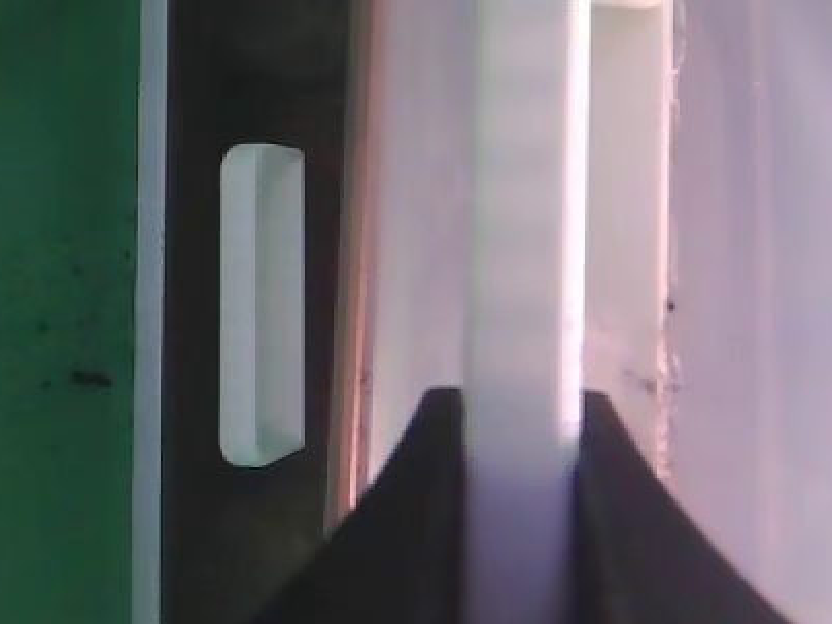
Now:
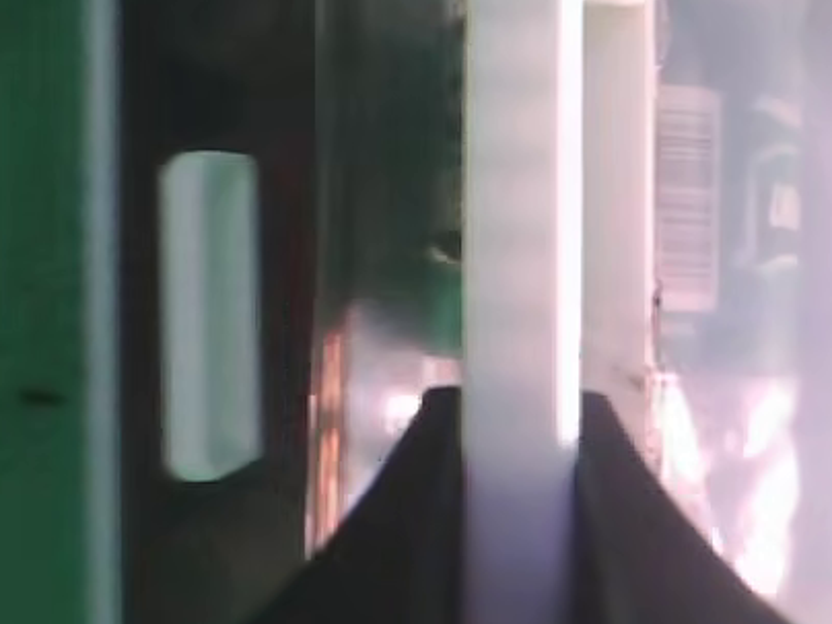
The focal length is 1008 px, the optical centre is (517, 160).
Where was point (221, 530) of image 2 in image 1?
[260, 516]
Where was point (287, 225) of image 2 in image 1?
[337, 219]
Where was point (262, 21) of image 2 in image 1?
[320, 19]
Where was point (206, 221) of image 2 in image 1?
[261, 212]
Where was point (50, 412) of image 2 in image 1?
[102, 393]
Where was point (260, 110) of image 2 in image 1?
[314, 105]
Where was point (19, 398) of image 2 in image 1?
[69, 379]
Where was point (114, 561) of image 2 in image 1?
[152, 543]
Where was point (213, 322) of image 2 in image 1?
[263, 311]
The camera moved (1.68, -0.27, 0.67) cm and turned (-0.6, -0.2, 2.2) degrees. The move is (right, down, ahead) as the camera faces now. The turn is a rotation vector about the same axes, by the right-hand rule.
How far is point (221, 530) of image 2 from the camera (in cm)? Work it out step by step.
In image 1: (260, 516)
Lens distortion: small
Without the rotation = (260, 516) rotated by (0.6, 0.2, -2.2) degrees = (278, 513)
Parallax in x = 278 − 221 = 57 px
Pixels from centre = 278 − 517 = -239 px
Depth = (focal length × move right − pixels from centre × move ahead) / parallax = (1008 × 1.68 − (-239) × 0.67) / 57 = (1693.44 − (-160.13)) / 57 = 1853.57 / 57 = 32.5 cm
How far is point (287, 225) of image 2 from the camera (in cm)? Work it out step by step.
In image 1: (337, 219)
Lens distortion: small
Without the rotation = (337, 219) rotated by (0.6, 0.2, -2.2) degrees = (343, 215)
Parallax in x = 343 − 287 = 56 px
Pixels from centre = 343 − 517 = -174 px
Depth = (focal length × move right − pixels from centre × move ahead) / parallax = (1008 × 1.68 − (-174) × 0.67) / 56 = (1693.44 − (-116.58)) / 56 = 1810.02 / 56 = 32.3 cm
